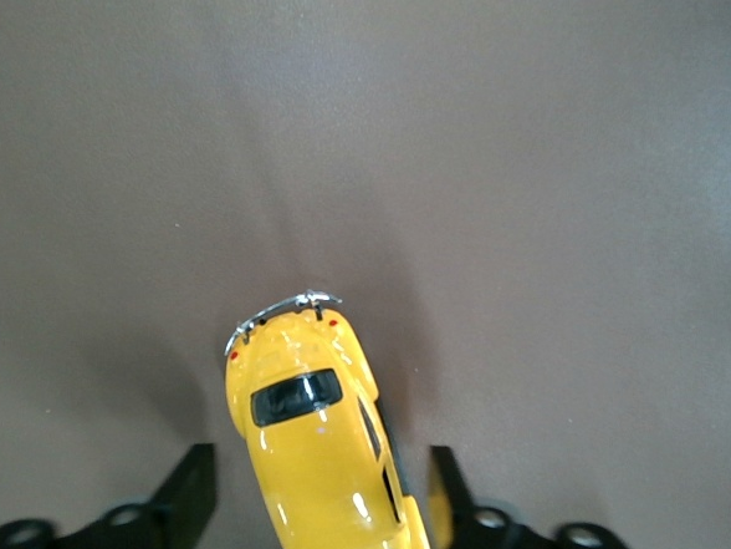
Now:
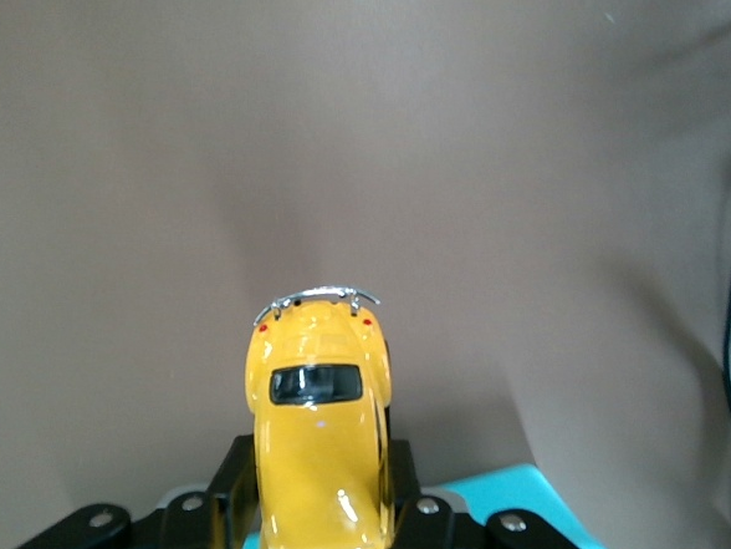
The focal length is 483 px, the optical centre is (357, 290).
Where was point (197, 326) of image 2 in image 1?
[16, 454]
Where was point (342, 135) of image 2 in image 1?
[306, 71]
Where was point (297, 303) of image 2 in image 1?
moved
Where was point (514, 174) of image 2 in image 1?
[617, 152]
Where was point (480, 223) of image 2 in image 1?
[561, 239]
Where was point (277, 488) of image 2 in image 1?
moved
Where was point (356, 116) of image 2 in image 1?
[332, 36]
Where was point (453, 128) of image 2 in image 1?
[513, 66]
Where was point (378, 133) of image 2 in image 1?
[376, 71]
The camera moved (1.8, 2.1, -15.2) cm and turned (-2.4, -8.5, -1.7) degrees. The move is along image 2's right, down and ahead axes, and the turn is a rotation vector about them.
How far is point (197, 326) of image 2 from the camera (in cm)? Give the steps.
Same point in image 1: (16, 454)
Lens distortion: small
Without the rotation = (16, 454) rotated by (2.4, 8.5, 1.7) degrees = (113, 411)
Parallax in y = 411 − 326 = 85 px
Pixels from centre = 411 − 290 = 121 px
Depth = (focal length × move down − pixels from centre × move ahead) / parallax = (483 × 2.1 − 121 × (-15.2)) / 85 = (1014.3 − (-1839.2)) / 85 = 2853.5 / 85 = 33.6 cm
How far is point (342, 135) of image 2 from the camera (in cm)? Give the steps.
Same point in image 1: (306, 71)
Lens distortion: small
Without the rotation = (306, 71) rotated by (2.4, 8.5, 1.7) degrees = (384, 47)
Parallax in y = 47 − 135 = -88 px
Pixels from centre = 47 − 290 = -243 px
Depth = (focal length × move down − pixels from centre × move ahead) / parallax = (483 × 2.1 − (-243) × (-15.2)) / (-88) = (1014.3 − 3693.6) / (-88) = -2679.3 / (-88) = 30.4 cm
